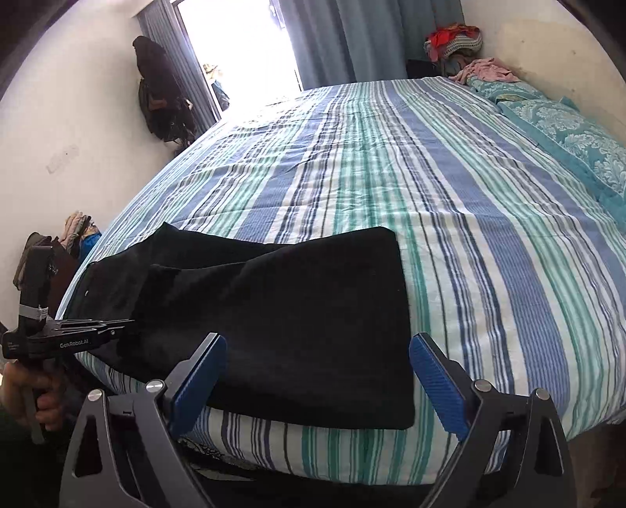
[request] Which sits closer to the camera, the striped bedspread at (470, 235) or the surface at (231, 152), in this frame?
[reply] The striped bedspread at (470, 235) is closest.
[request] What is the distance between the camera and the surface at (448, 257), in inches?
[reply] That's 8.9 in.
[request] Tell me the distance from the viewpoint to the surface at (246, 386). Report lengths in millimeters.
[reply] Its depth is about 165 mm.
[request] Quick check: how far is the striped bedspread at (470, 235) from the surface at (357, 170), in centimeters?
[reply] It's about 23.6 cm.
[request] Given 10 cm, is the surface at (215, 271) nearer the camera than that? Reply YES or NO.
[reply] NO
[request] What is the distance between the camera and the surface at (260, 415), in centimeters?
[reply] I'd estimate 15.7 cm.
